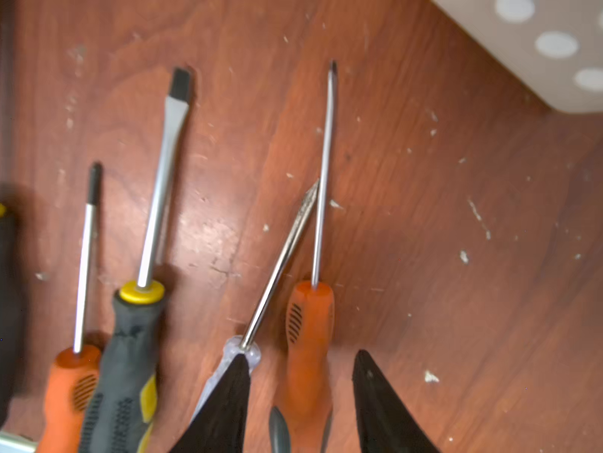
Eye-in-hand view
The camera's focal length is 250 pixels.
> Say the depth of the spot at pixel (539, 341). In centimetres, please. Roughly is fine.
That's 11 cm.
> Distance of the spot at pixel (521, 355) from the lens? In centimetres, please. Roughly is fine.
The camera is 12 cm from the spot at pixel (521, 355).
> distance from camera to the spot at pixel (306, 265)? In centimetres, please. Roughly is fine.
The camera is 10 cm from the spot at pixel (306, 265).
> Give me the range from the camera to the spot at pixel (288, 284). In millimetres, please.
The depth is 105 mm.
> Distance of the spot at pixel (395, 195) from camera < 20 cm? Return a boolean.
True
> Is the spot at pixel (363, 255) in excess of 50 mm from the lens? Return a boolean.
True
